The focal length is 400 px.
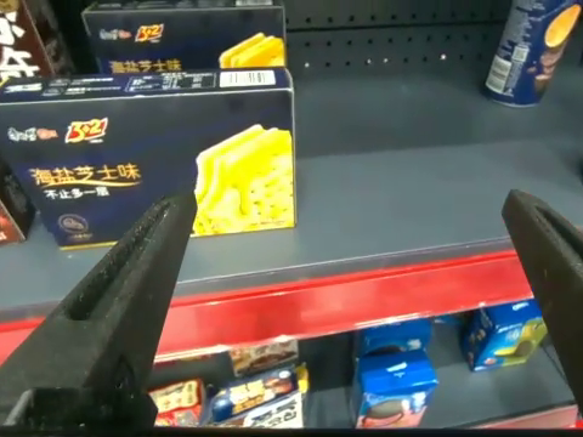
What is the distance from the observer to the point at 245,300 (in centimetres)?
25.7

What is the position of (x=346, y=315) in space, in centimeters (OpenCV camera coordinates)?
(3.8, 6.7, 27.2)

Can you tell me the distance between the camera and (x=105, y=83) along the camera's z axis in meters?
0.231

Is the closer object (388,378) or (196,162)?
(196,162)

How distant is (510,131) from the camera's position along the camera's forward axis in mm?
392

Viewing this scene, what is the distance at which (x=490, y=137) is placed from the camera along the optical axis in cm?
38.3

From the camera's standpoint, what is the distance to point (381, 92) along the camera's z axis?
0.453 meters

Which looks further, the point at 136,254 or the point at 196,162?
the point at 196,162

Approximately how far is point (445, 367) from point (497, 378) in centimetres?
8.5

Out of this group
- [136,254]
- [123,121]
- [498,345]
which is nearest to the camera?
[136,254]

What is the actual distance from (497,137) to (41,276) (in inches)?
15.87

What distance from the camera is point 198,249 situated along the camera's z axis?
0.925 ft

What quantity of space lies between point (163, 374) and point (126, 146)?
19.79 inches

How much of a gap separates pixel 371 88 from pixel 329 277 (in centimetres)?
28.3

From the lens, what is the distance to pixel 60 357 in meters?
0.072

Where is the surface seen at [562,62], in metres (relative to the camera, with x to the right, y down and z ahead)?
(0.356, -0.205, 0.495)

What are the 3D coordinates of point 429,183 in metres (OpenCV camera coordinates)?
(0.118, -0.030, 0.334)

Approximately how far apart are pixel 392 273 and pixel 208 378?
1.544ft

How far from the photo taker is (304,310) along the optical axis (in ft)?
0.870

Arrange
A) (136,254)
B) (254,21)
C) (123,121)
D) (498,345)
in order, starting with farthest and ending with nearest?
1. (498,345)
2. (254,21)
3. (123,121)
4. (136,254)

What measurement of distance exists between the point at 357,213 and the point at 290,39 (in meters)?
0.248

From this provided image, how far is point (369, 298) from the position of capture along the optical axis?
27.0 cm

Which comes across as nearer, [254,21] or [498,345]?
[254,21]
